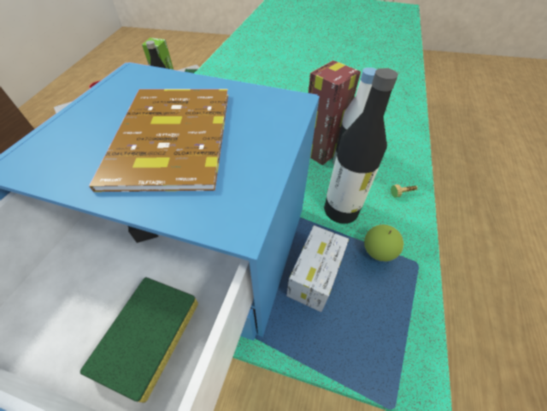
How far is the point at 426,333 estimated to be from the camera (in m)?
0.455

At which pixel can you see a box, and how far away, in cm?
[316,268], 44.1 cm

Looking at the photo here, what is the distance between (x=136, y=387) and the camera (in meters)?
0.268

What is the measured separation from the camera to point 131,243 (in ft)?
1.287

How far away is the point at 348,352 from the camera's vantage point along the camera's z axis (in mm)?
436

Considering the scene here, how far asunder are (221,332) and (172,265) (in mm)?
167

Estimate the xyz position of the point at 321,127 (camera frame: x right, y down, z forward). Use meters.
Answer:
(0.108, -0.174, 0.622)

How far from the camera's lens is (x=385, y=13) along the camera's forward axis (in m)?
1.353

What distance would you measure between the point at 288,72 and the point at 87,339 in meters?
0.950

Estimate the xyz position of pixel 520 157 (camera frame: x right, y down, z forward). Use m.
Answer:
(1.704, -0.334, 1.927)

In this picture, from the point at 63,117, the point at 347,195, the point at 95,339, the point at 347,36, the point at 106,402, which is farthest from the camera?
the point at 347,36

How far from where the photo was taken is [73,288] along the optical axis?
0.352 meters

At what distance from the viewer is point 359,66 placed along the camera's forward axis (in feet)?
3.337

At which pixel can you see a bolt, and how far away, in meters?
(398, 190), 0.612 meters

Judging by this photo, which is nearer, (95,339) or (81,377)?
(81,377)

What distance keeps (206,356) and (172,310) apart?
0.109m

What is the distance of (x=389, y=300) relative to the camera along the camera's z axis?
487 mm

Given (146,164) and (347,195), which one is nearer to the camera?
(146,164)

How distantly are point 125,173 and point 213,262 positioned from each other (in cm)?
15.8

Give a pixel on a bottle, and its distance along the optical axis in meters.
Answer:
(360, 152), 0.440 meters
